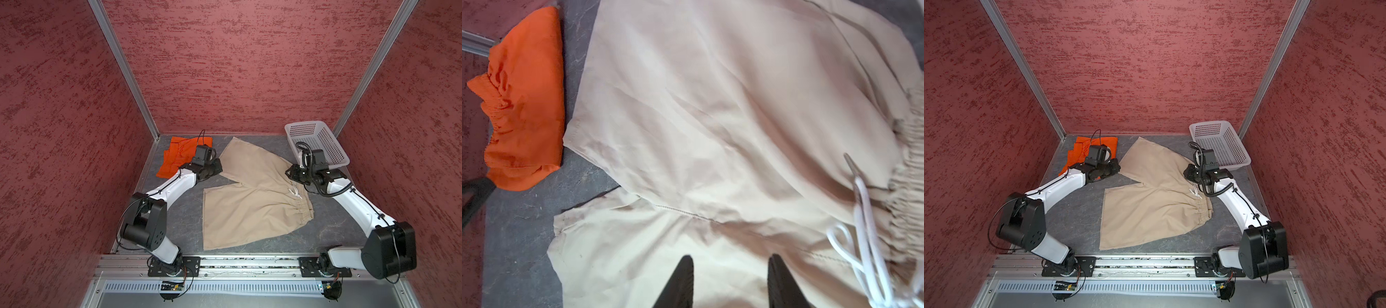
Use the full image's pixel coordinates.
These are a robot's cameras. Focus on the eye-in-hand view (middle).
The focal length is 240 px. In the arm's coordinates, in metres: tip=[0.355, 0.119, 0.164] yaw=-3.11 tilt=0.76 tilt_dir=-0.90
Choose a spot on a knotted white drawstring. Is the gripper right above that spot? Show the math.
Knotted white drawstring: pixel (866, 232)
Where the gripper would land: (798, 212)
Offset right in the picture ≈ 0.052 m
Offset up in the picture ≈ -0.007 m
Picture right, in the arm's axes = (cos(yaw), sin(yaw)) = (cos(-3.11), sin(-3.11)) = (-1.000, -0.032)
Picture up, in the arm's axes = (-sin(yaw), cos(yaw)) = (0.032, -1.000)
Move = offset right * picture right + offset up * picture up = 0.052 * (-1.000, -0.032) + (-0.007) * (0.032, -1.000) = (-0.052, 0.005) m
Target = tip + move = (0.355, 0.119) + (-0.052, 0.005) = (0.303, 0.124) m
Length of the move = sqrt((-0.052)^2 + 0.005^2) = 0.052 m
Lined up (within 0.02 m)? 0.052 >= 0.02, so no
